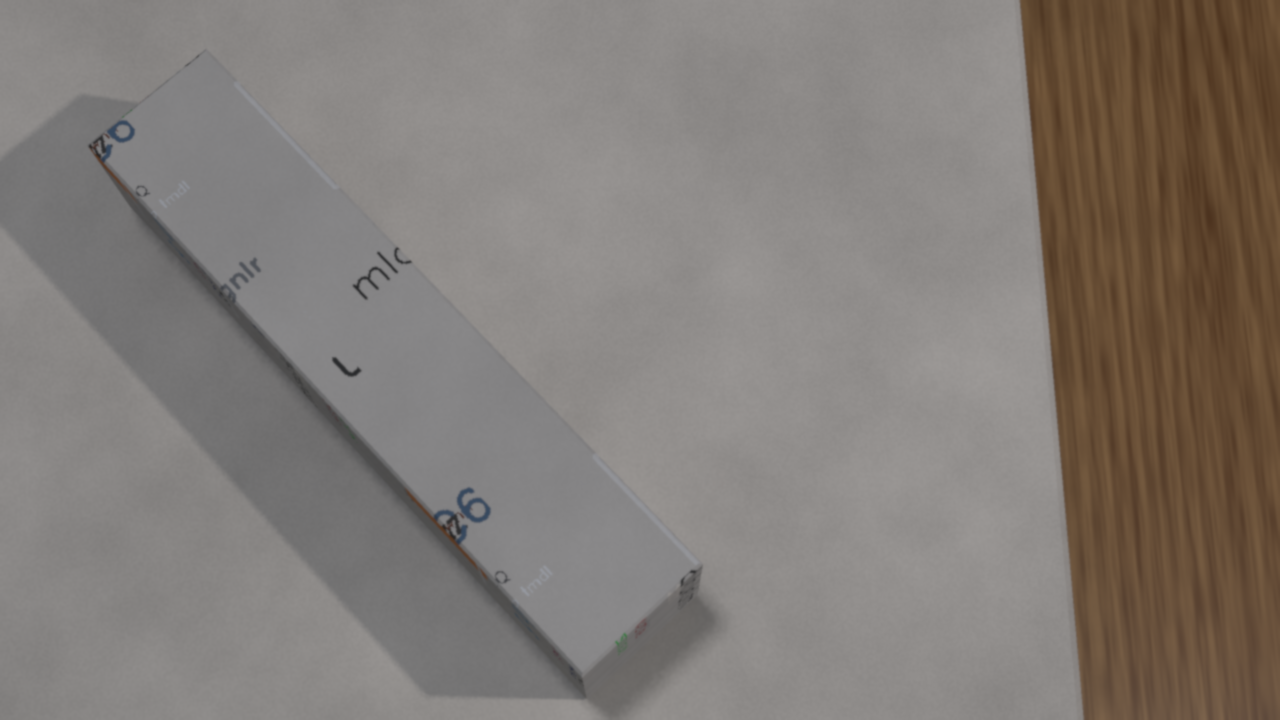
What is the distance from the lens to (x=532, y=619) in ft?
1.50

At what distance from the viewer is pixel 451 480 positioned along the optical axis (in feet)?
1.53

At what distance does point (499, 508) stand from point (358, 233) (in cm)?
7.9

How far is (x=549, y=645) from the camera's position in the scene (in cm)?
46.5

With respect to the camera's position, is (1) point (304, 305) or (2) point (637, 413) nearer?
(1) point (304, 305)

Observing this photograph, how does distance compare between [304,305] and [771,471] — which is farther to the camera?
[771,471]

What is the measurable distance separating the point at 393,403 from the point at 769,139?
139 mm

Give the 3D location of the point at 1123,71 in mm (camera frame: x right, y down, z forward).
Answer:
(382, -228, 1528)

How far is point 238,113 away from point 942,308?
194 millimetres

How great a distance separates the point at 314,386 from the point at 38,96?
14.0 centimetres

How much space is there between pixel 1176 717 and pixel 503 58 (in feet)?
3.27

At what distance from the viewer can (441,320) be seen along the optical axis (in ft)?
1.57

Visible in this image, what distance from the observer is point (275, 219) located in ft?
1.60

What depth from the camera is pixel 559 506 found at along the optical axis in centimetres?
46.6

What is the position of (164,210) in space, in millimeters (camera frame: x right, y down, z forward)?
(-120, -38, 488)

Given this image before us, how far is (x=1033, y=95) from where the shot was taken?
1.52 meters

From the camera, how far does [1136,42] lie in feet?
5.04

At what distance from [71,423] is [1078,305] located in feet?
3.52

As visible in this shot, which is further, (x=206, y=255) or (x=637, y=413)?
(x=637, y=413)

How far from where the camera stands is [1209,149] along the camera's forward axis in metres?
1.51

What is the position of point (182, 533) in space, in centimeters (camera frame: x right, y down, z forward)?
(-12.1, 4.6, 51.0)
